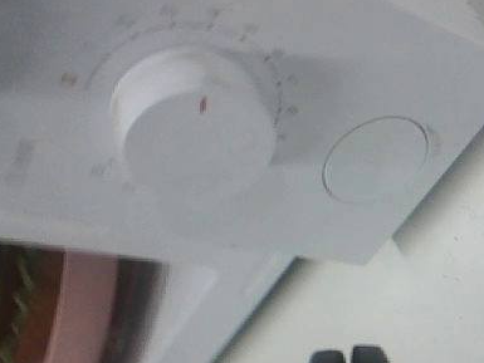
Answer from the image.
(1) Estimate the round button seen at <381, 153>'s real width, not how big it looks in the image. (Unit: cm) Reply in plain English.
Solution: It measures about 3.4 centimetres.
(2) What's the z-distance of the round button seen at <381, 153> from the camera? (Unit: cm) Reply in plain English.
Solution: Somewhere near 18.9 centimetres.
